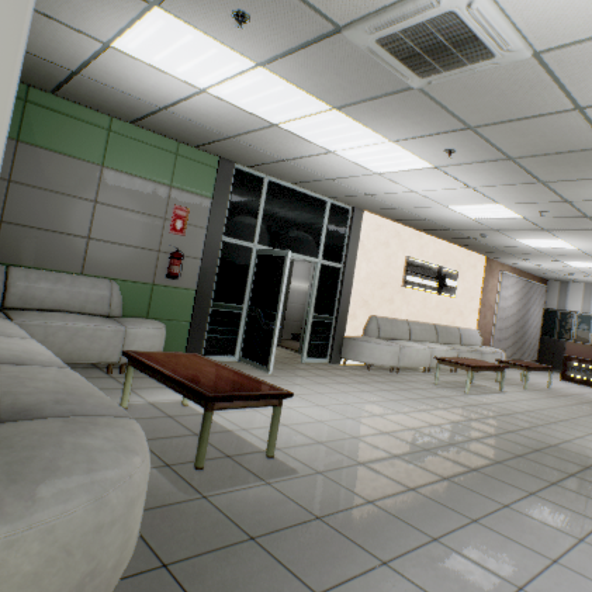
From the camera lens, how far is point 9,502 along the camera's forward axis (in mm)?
1339

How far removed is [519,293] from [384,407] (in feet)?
35.8

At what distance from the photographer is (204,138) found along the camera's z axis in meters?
6.30

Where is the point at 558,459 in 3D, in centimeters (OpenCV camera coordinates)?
(285, 174, 495)

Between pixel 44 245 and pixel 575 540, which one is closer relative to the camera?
pixel 575 540

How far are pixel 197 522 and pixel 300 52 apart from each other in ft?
11.3

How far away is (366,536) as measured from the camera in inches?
106

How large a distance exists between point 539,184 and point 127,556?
6.27m

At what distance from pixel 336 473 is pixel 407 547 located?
0.99m

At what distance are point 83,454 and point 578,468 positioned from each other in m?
4.90

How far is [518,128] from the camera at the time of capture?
14.2ft

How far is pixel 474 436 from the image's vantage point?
534 centimetres

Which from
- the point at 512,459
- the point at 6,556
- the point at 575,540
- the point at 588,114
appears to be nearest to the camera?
the point at 6,556

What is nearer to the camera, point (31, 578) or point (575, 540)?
point (31, 578)

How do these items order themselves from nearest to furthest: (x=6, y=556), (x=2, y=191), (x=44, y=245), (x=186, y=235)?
(x=6, y=556)
(x=2, y=191)
(x=44, y=245)
(x=186, y=235)

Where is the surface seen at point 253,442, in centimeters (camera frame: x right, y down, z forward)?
(-36, 124, 399)

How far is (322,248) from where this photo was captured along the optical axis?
8.93 meters

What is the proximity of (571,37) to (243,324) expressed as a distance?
6144mm

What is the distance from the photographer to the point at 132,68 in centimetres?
440

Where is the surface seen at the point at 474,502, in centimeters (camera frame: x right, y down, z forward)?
(133, 152, 343)

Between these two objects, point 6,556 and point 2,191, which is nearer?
point 6,556

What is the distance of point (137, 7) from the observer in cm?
333

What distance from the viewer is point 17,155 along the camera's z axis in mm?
5394
